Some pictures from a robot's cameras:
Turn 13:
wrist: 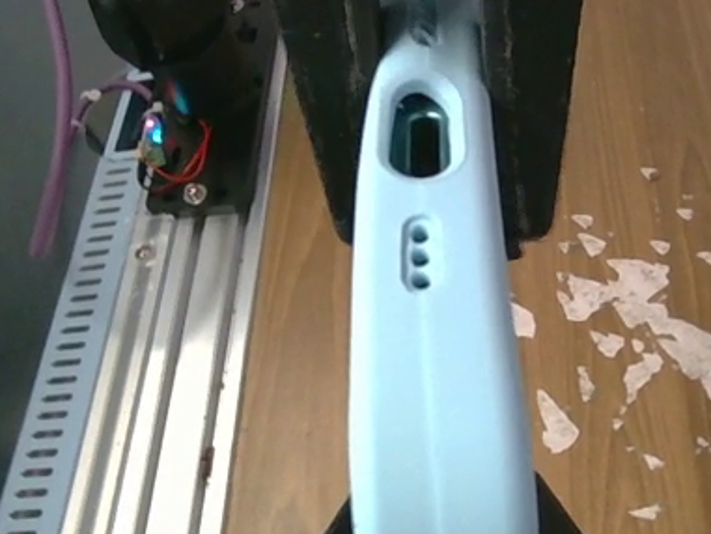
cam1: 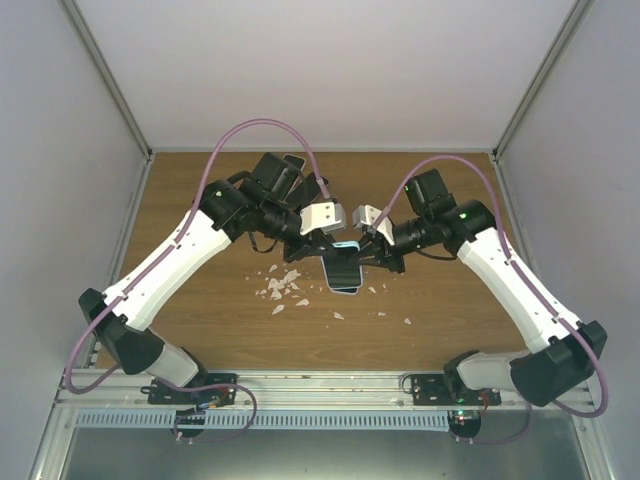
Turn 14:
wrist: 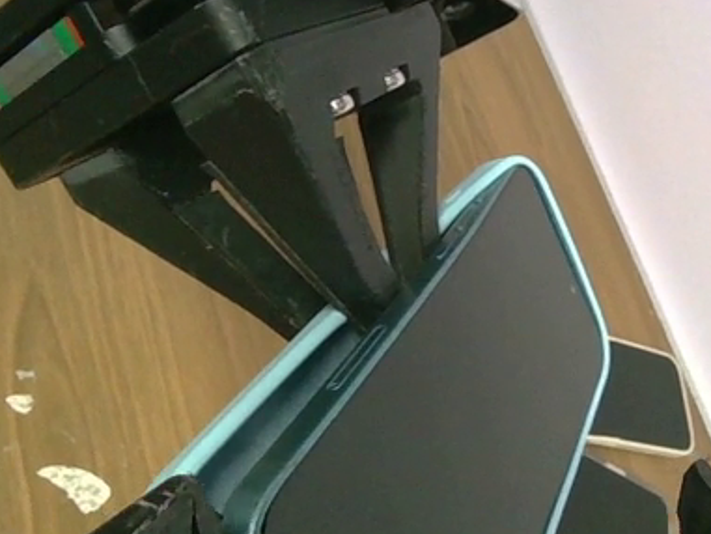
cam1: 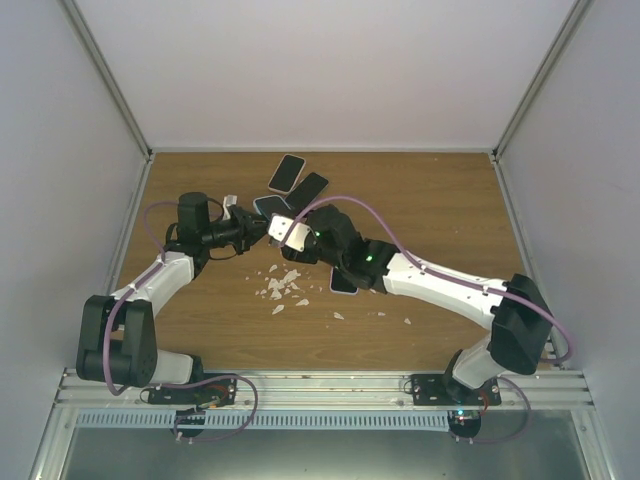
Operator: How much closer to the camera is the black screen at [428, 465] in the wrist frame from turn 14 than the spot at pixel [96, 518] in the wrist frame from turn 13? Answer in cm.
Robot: 27.1
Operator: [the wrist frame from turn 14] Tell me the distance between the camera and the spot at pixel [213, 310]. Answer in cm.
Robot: 36.0
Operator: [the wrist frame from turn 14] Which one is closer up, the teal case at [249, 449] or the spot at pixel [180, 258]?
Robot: teal case at [249, 449]
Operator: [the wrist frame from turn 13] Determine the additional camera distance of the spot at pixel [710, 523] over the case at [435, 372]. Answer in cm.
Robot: 26.8
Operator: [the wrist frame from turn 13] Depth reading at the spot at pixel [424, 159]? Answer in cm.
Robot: 6.8
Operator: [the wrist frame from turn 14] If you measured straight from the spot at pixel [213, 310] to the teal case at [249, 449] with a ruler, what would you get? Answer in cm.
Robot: 24.9
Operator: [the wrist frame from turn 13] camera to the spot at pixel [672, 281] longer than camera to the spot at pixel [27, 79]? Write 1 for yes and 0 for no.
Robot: 0
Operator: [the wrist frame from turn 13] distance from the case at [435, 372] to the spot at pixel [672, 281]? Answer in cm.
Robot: 37.2
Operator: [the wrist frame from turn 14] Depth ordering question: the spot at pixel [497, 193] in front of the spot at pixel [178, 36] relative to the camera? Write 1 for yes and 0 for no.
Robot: 0
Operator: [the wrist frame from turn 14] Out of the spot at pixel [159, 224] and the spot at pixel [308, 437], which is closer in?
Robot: spot at pixel [308, 437]
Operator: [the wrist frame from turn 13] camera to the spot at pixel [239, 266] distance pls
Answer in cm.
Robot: 46.5
